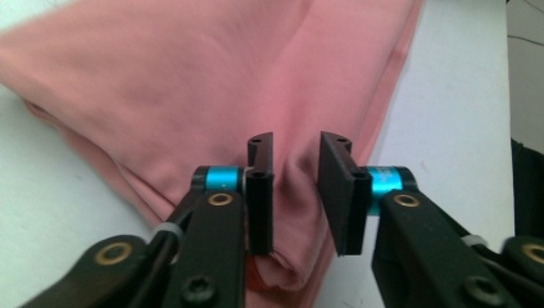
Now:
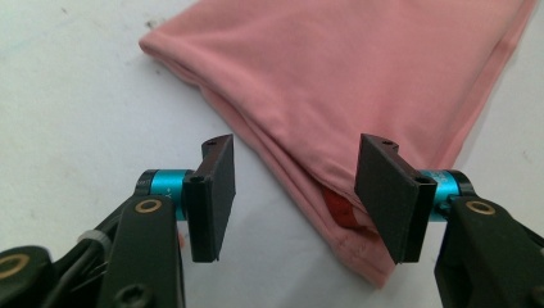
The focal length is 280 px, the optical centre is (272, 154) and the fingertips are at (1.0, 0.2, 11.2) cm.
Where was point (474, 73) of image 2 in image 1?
[373, 87]
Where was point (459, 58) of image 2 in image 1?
[357, 71]
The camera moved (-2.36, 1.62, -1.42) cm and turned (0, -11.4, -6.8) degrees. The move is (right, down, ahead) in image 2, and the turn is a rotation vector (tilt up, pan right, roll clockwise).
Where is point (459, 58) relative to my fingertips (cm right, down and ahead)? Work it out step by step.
In image 1: (357, 71)
Lens distortion: small
With the camera's turn undone = (357, 71) rotated by (0, 11.4, 6.8) degrees = (433, 79)
Disparity in x = 433 − 459 = -26 px
Pixels from centre = 433 − 272 = 161 px
Depth = (focal length × move right − pixels from centre × move ahead) ÷ disparity = (280 × (-2.36) − 161 × (-1.42)) ÷ (-26) = (-660.8 − (-228.62)) ÷ (-26) = -432.18 ÷ (-26) = 16.6 cm
Right of the camera ≈ 11.3 cm
Down from the camera ≈ -5.8 cm
Offset = (right, down, depth) − fingertips = (11.3, -5.8, 16.6) − (1.0, 0.2, 11.2) = (10.3, -6.0, 5.4) cm
Would the fingertips close on that exact spot? no
